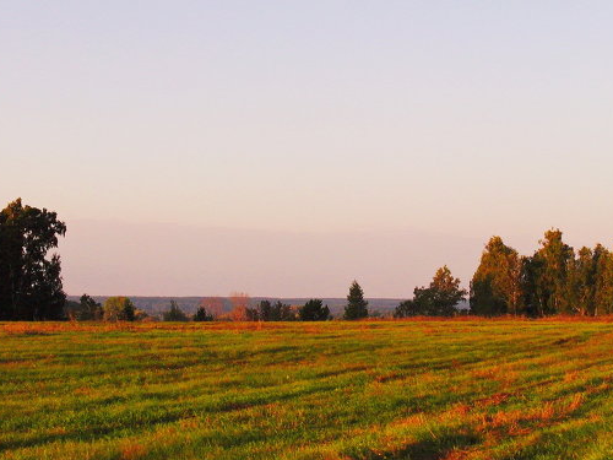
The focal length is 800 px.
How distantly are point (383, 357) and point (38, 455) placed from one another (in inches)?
798

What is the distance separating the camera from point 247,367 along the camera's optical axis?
2833 centimetres

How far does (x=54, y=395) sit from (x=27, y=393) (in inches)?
38.9

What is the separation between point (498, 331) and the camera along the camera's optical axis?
55.4 metres

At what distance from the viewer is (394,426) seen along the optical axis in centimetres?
1504

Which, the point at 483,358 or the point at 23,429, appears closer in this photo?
the point at 23,429

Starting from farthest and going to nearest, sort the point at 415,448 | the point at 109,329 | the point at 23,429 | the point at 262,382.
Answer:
the point at 109,329, the point at 262,382, the point at 23,429, the point at 415,448

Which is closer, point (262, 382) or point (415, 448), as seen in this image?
point (415, 448)

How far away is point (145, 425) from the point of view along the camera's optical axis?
1651cm

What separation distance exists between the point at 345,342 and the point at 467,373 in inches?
600

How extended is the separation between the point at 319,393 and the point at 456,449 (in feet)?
27.1

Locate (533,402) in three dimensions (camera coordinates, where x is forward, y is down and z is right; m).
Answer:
(18.23, 3.98, 5.26)

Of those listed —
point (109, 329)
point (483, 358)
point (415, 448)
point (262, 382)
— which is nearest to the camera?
point (415, 448)

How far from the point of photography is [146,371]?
26727 mm

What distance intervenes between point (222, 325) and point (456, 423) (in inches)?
1959

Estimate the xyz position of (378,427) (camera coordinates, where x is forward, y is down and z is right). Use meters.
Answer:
(15.39, 3.75, 1.41)

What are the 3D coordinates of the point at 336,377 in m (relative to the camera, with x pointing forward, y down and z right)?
(24.62, 4.46, 0.99)

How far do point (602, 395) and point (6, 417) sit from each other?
13.5 meters

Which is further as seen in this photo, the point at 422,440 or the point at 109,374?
the point at 109,374

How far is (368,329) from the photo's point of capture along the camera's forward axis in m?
58.8

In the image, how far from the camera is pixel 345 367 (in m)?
27.9

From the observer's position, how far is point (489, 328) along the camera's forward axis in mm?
62508

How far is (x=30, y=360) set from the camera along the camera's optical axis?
2941 cm
